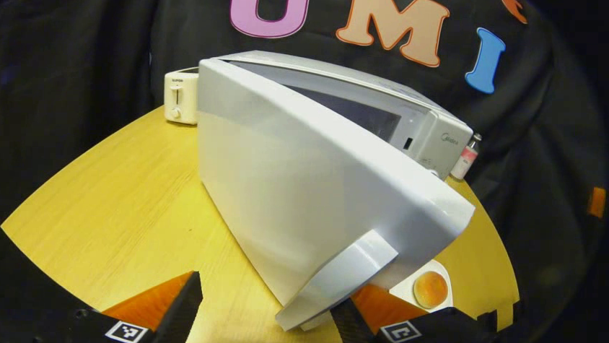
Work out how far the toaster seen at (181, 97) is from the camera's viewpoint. around 22 in
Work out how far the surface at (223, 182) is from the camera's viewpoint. around 11 in
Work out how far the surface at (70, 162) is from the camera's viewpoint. around 17 in
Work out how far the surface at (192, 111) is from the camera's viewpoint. around 23 in
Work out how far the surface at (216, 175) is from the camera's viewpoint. around 12 in
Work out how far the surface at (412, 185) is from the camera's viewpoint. around 4 in
